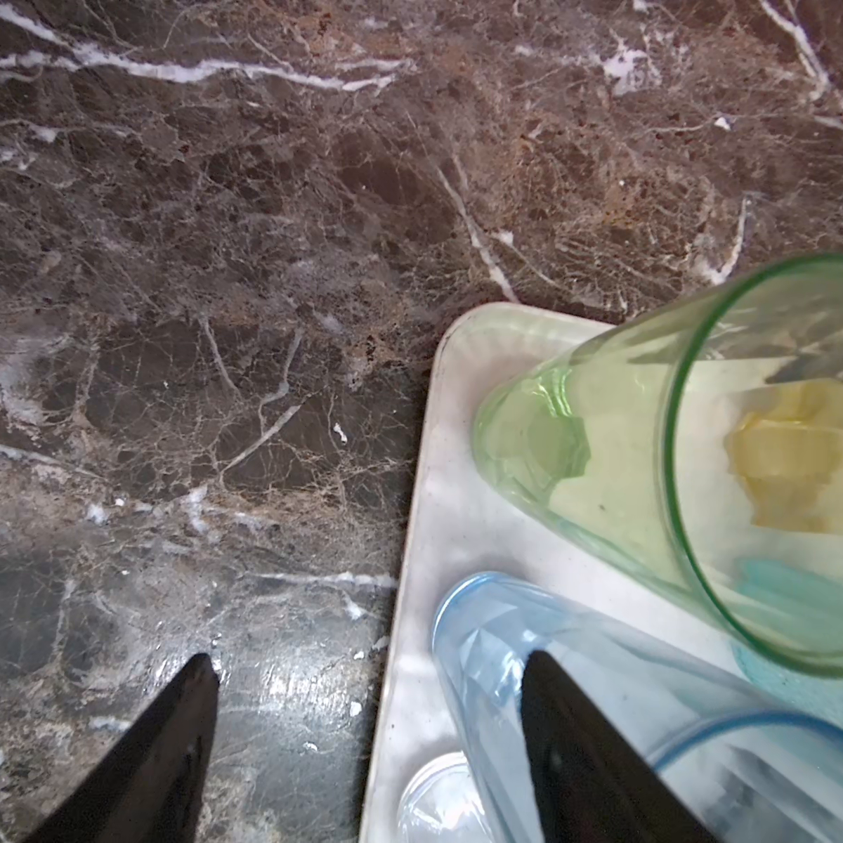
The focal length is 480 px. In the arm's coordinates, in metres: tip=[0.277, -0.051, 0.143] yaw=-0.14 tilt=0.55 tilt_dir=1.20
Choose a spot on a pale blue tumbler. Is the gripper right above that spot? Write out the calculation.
Pale blue tumbler: pixel (732, 727)
Spot straight below the gripper: (322, 542)
Offset right in the image ~ 0.073 m
Offset up in the image ~ -0.009 m
Image right, in the arm's axes = (cos(yaw), sin(yaw)) = (cos(-0.14), sin(-0.14)) = (0.990, -0.140)
Image up, in the arm's axes = (-sin(yaw), cos(yaw)) = (0.140, 0.990)
Move = offset right * image right + offset up * image up = 0.073 * (0.990, -0.140) + (-0.009) * (0.140, 0.990) = (0.071, -0.019) m
Goal = tip + move = (0.277, -0.051) + (0.071, -0.019) = (0.348, -0.070) m
Length of the move = sqrt(0.071**2 + (-0.019)**2) = 0.073 m
Lined up (within 0.02 m)? 0.073 >= 0.02, so no
